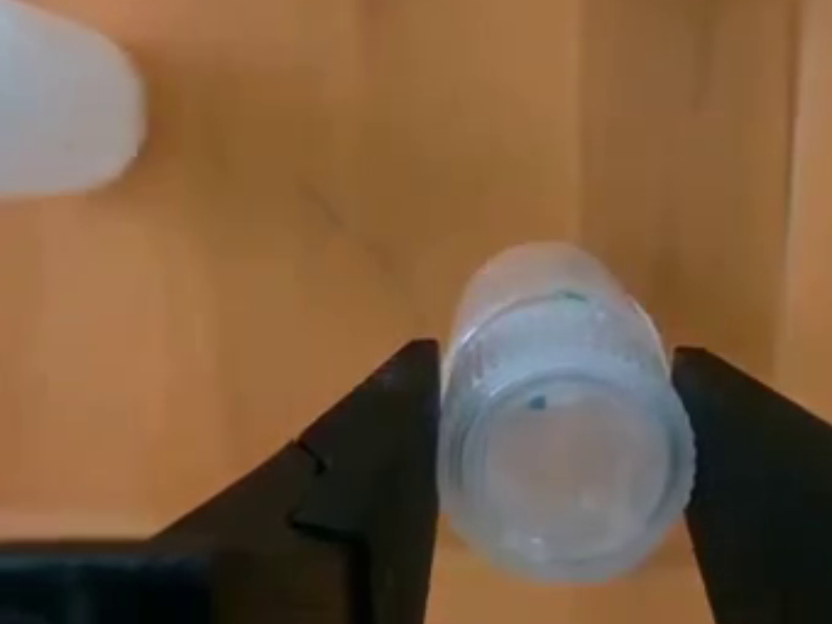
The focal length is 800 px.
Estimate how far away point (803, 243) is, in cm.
16.5
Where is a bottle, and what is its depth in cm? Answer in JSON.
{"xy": [568, 449], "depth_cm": 9.3}
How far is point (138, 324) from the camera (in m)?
0.166
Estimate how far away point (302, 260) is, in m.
0.165
